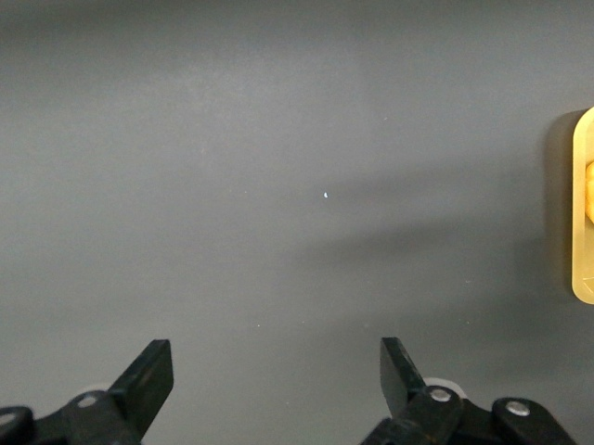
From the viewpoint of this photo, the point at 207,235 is 495mm away.
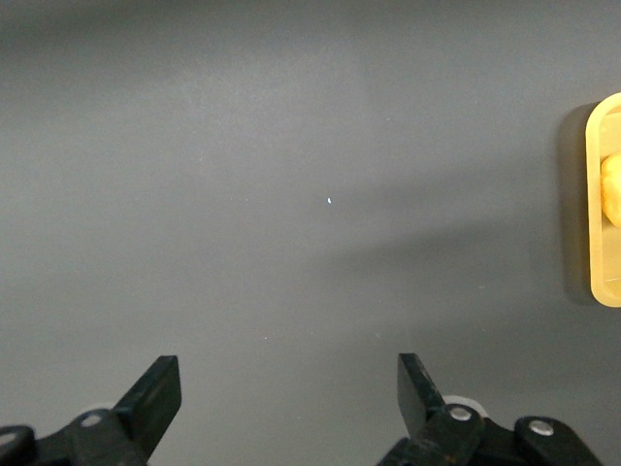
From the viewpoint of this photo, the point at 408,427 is 132mm away.
